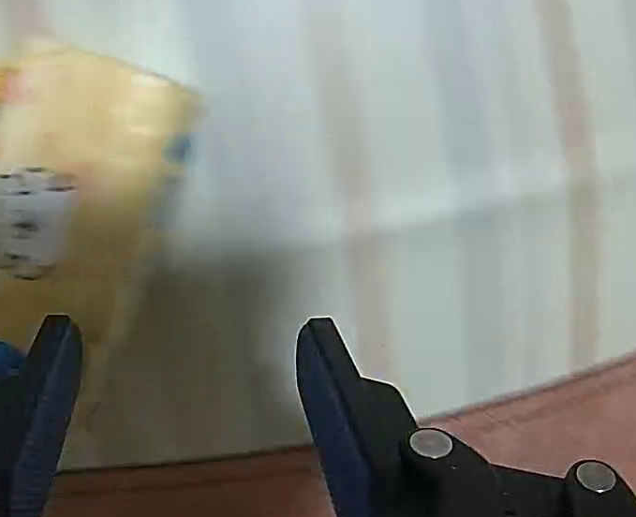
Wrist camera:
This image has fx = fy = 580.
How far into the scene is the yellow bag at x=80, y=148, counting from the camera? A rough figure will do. 12 cm
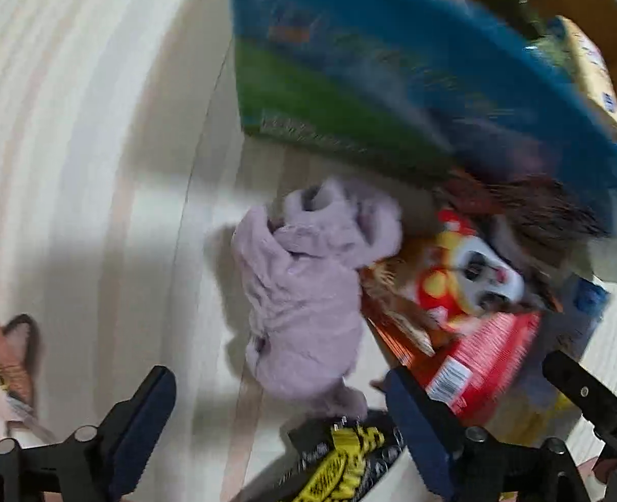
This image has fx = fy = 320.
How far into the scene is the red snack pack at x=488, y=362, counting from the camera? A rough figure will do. 13 cm
